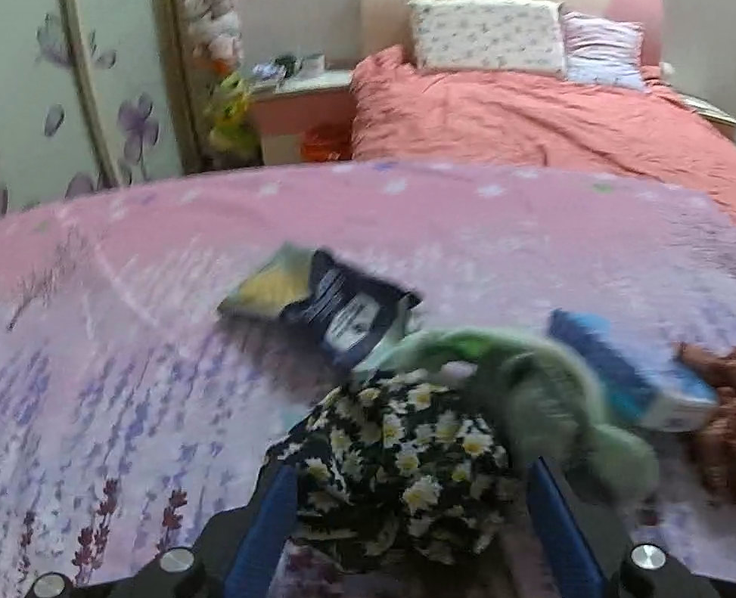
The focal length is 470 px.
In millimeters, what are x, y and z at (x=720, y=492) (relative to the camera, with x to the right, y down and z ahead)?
(158, 83, 151)

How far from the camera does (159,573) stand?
65 mm

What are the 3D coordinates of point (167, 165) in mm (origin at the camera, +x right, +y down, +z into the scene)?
(-902, -612, 1897)

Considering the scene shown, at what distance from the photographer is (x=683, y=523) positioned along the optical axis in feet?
0.48

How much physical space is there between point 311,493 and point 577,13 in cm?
232.9

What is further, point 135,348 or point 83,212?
point 83,212

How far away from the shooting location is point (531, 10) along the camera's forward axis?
1.66 meters

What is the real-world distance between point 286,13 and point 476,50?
863mm

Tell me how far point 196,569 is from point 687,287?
321 millimetres

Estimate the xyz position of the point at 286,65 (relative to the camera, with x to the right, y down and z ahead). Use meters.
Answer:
(-0.379, -1.045, 1.867)

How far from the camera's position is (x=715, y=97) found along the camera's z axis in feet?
6.49

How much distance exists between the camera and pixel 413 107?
1.33m

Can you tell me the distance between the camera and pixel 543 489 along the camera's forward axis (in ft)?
0.31

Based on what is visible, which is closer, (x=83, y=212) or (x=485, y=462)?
(x=485, y=462)

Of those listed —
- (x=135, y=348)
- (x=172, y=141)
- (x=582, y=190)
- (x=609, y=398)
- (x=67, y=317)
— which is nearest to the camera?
(x=609, y=398)

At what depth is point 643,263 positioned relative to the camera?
0.28 m

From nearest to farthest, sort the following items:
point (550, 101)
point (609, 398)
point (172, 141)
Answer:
point (609, 398)
point (550, 101)
point (172, 141)

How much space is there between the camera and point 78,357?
0.25 meters

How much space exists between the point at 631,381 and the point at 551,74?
78.05 inches

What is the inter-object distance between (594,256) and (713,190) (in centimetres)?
108.3

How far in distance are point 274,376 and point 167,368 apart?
0.210 feet

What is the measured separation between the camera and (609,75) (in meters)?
1.70
